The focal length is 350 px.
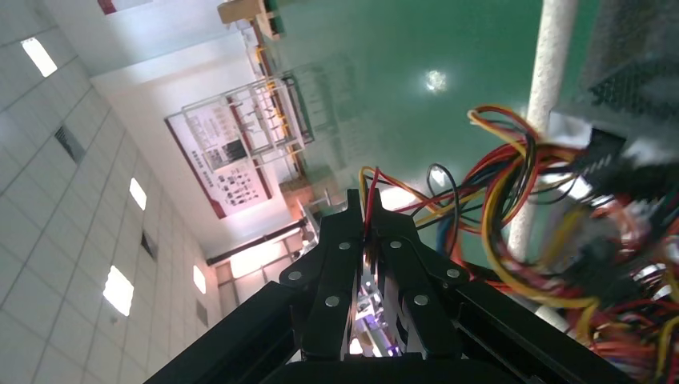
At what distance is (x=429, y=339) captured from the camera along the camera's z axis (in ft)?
0.267

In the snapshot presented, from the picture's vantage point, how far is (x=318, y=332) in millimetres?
84

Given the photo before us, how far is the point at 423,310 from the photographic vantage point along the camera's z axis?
0.091 m

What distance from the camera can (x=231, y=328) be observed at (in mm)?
87
